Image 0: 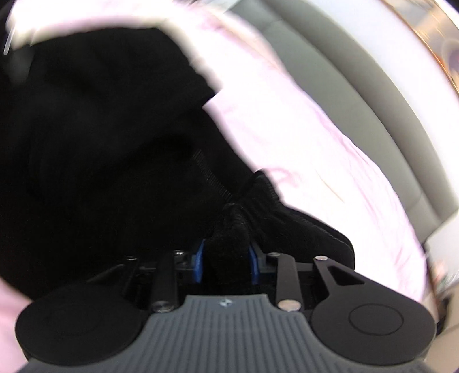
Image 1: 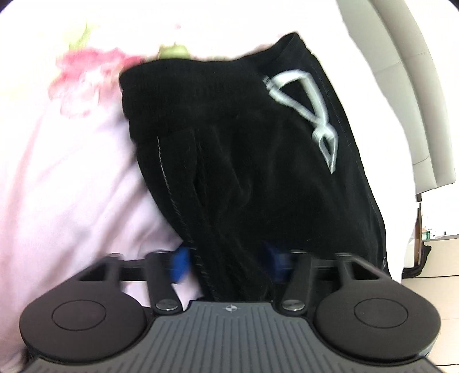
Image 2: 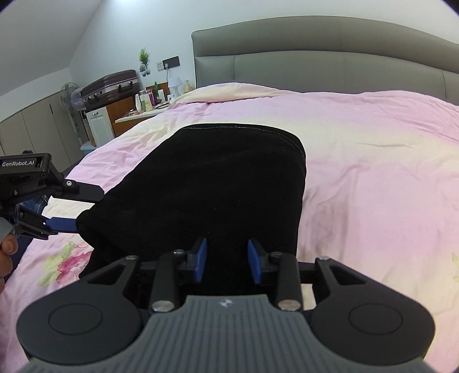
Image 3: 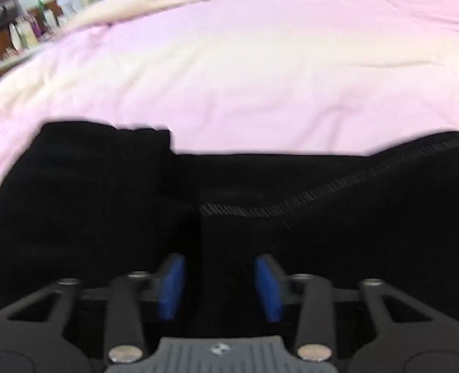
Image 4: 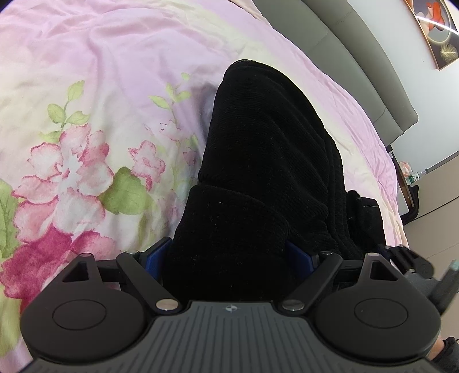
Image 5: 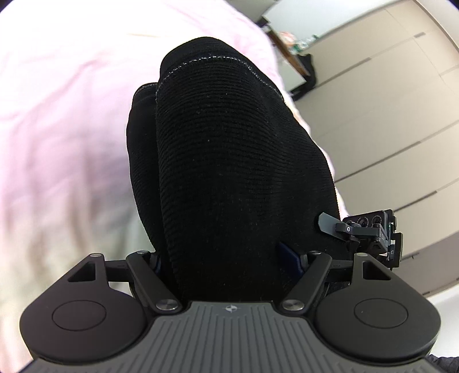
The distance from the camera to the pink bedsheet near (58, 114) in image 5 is 8 inches.
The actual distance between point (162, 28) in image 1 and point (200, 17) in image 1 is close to 2 inches.
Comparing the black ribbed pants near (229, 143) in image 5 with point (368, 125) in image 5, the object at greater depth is point (368, 125) in image 5.
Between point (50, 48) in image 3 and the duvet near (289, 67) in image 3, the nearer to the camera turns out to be the duvet near (289, 67) in image 3.
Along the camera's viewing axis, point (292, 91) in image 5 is 70 inches out.
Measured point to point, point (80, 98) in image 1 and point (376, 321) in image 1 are 7 inches apart.
